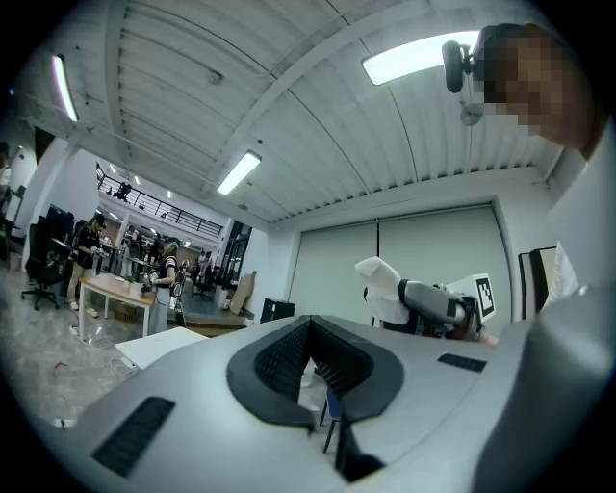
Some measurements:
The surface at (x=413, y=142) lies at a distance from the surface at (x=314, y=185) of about 1.57 meters.
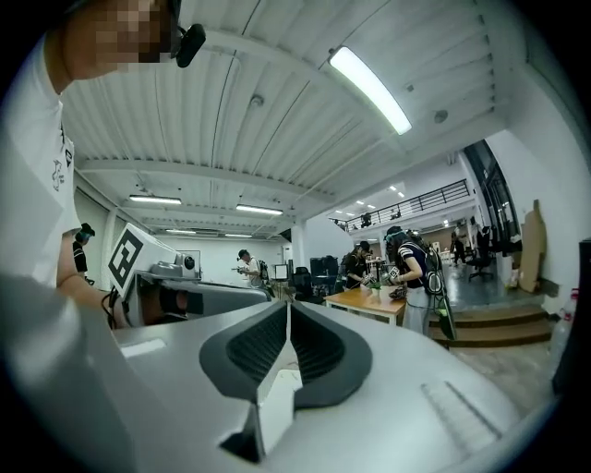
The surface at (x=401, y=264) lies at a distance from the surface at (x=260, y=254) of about 5.24 meters.
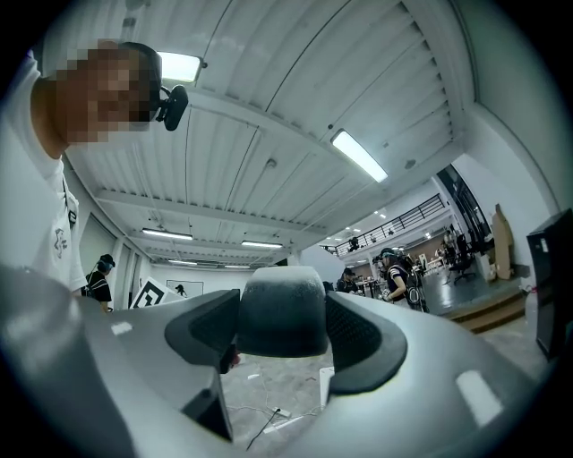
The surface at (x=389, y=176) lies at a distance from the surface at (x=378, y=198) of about 0.61 meters.
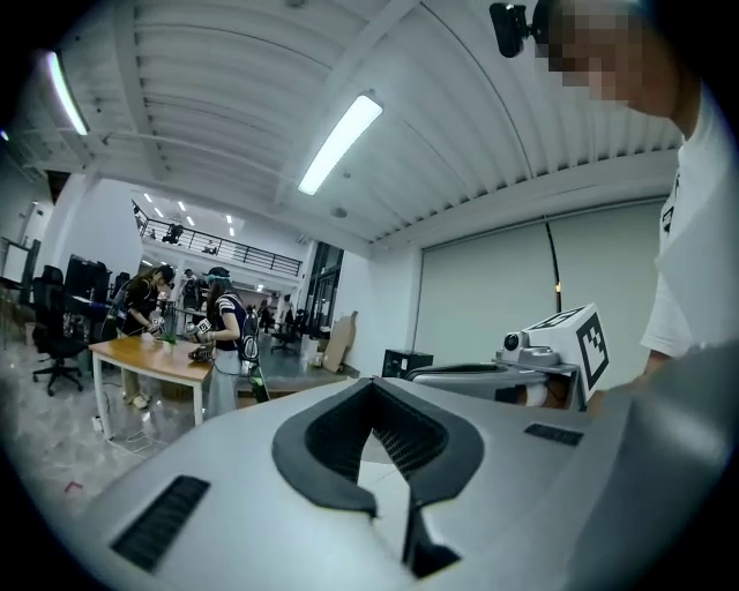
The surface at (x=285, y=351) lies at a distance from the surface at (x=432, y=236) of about 4.38 meters.
